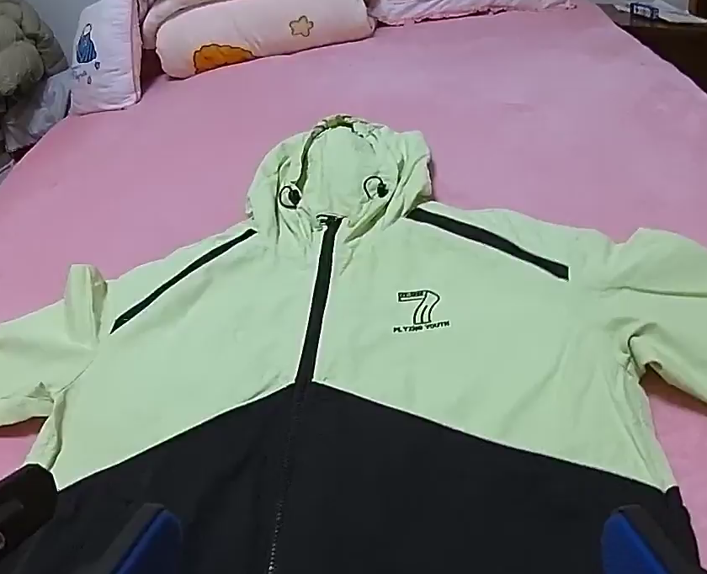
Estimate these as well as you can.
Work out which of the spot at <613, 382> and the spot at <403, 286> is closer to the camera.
spot at <613, 382>
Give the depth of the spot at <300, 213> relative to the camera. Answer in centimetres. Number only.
62.0
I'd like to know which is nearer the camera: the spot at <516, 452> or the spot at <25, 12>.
spot at <516, 452>
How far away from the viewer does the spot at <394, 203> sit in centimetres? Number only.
59.3
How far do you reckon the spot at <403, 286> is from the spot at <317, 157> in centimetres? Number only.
27.7
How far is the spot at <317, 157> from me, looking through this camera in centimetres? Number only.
68.9
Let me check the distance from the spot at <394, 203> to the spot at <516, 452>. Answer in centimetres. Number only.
34.7
